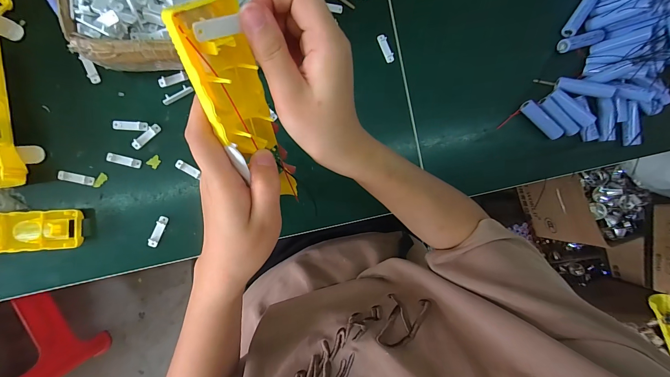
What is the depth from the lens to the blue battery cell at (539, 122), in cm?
40.6
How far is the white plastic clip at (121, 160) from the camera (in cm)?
34.2
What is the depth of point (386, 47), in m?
0.382
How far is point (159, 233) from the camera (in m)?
0.344
